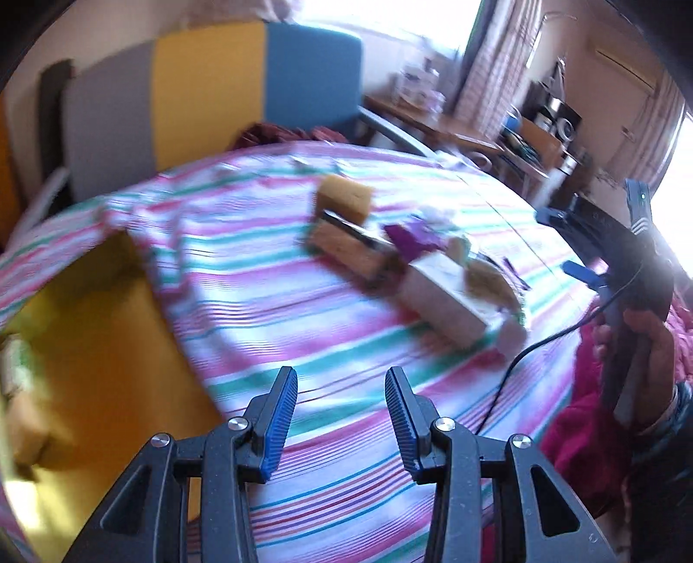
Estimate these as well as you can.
* **estimated 3D distance, the point at (x=539, y=341) to the point at (x=322, y=526):** 0.340m
* **proximity winner the point at (x=401, y=158) vs the point at (x=539, y=341):** the point at (x=539, y=341)
* **d(the point at (x=121, y=257), the point at (x=552, y=413)):** 0.535m
* **viewer distance to the point at (x=552, y=413):** 0.225m
* **more distant of the point at (x=127, y=339) / the point at (x=322, y=526):** the point at (x=127, y=339)
* **estimated depth of the point at (x=121, y=257):** 0.224m
* **the point at (x=342, y=214) depth estimate:** 0.324m
